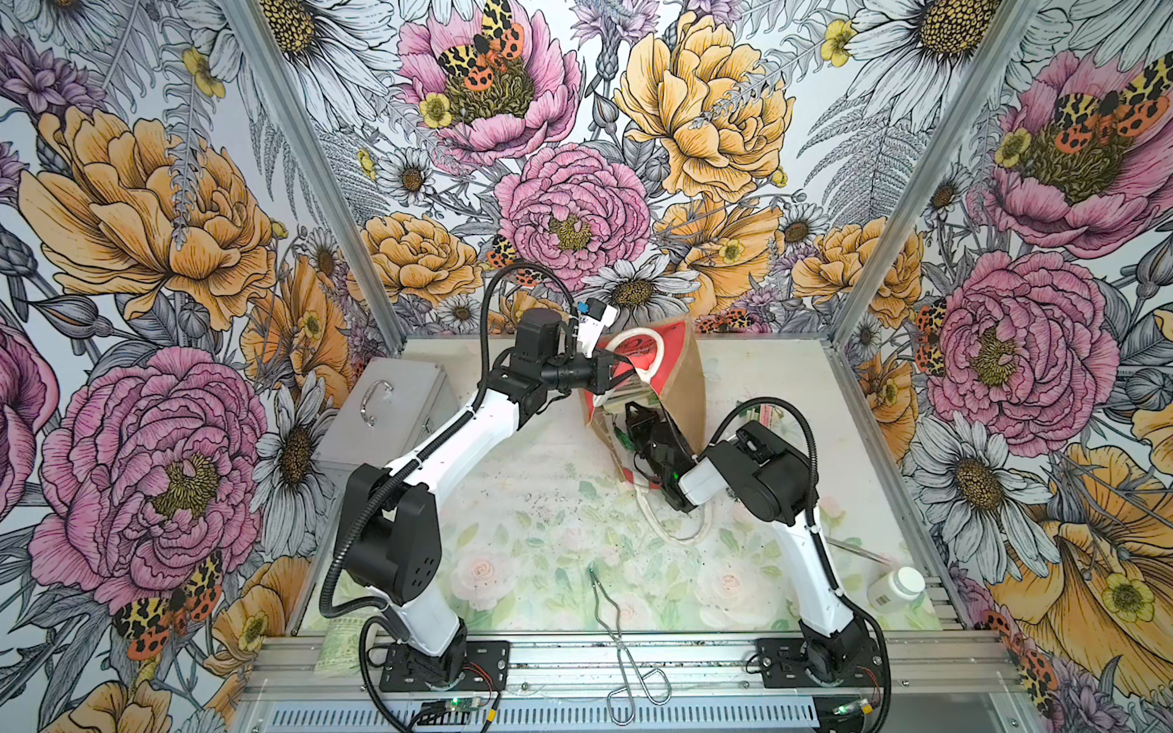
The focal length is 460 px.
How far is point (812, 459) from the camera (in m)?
0.59
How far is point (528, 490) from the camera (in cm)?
95.3
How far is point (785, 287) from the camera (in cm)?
116.1
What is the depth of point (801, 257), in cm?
109.5
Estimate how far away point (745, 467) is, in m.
0.62
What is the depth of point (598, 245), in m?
1.06
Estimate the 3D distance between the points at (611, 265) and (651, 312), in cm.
18.3
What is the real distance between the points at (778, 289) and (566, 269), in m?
0.53
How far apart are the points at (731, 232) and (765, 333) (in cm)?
35.1
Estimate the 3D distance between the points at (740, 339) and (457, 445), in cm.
92.0
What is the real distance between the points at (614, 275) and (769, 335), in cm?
47.8
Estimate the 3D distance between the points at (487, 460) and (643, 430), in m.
0.34
